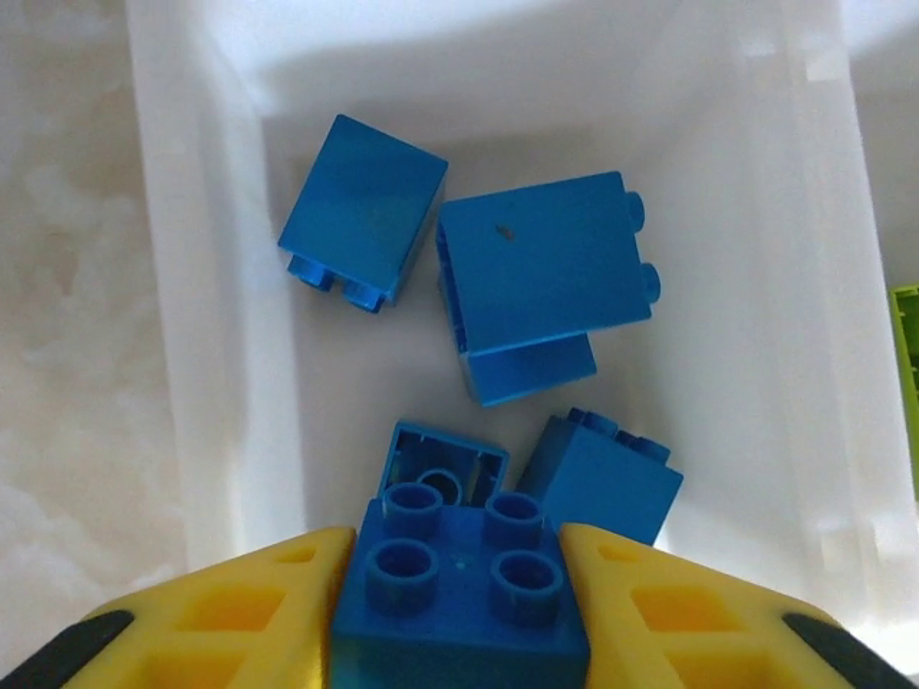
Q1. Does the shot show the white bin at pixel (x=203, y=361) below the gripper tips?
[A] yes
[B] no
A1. B

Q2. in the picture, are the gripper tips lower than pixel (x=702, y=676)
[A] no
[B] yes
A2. A

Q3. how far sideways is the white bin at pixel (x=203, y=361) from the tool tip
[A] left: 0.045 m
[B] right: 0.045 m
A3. A

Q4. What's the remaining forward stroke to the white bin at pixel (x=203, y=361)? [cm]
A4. 1.9 cm

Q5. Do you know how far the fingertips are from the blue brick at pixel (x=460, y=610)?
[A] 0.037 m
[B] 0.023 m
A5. B

